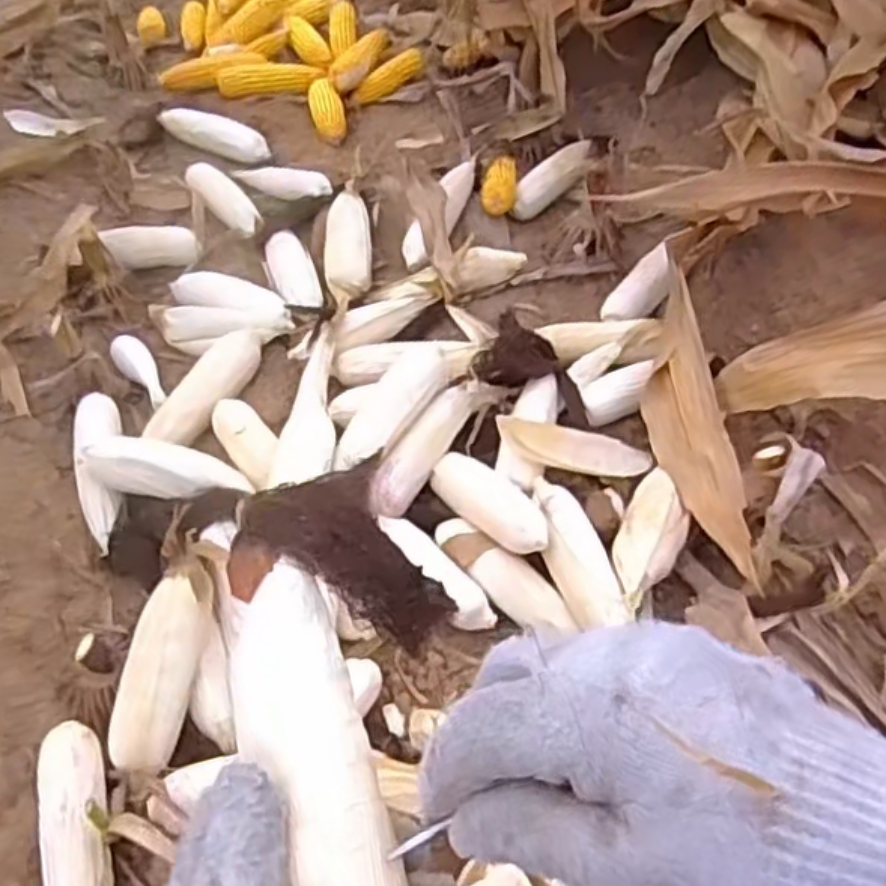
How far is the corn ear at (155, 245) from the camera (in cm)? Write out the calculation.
Edges: (104, 246), (201, 246)
True size ≈ 13.9 cm
Size in pixels = 201 - 104 = 97 px
Focal length ≈ 900 px
Depth = focal length × true size / size in pixels = 900 × 13.9 / 97 = 129.0 cm
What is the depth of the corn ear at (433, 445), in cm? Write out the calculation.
Edges: (479, 382), (370, 510)
True size ≈ 18.6 cm
Size in pixels = √((479 - 370)² + (510 - 382)²) = 168 px
Depth = focal length × true size / size in pixels = 900 × 18.6 / 168 = 99.6 cm
